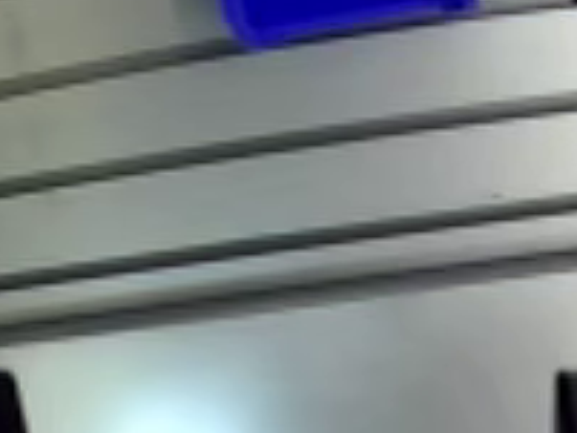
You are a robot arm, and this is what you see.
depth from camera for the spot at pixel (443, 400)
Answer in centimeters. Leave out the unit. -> 54.8
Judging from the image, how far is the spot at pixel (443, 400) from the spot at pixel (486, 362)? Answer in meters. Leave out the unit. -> 0.030
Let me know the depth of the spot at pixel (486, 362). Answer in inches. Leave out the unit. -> 21.2
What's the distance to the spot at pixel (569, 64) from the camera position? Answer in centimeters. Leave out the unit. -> 50.0
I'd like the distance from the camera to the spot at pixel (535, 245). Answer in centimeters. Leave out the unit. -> 53.0
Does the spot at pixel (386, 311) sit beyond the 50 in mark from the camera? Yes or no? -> no
